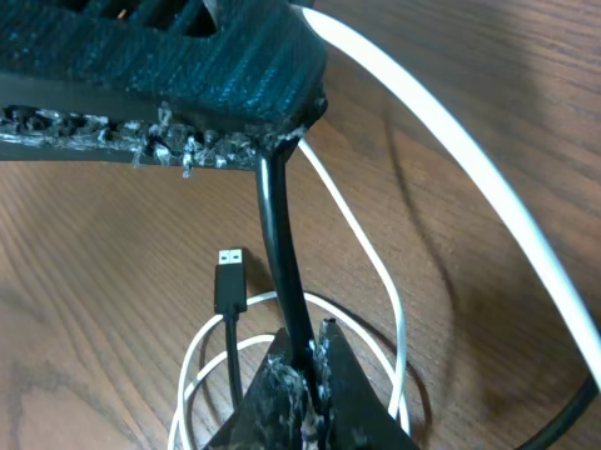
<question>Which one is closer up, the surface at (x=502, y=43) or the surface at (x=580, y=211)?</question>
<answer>the surface at (x=580, y=211)</answer>
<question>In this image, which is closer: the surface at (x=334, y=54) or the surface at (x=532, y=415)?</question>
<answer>the surface at (x=532, y=415)</answer>
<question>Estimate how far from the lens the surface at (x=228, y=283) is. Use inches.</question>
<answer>7.8 in</answer>
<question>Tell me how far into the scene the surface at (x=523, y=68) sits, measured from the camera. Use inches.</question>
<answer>7.7 in</answer>
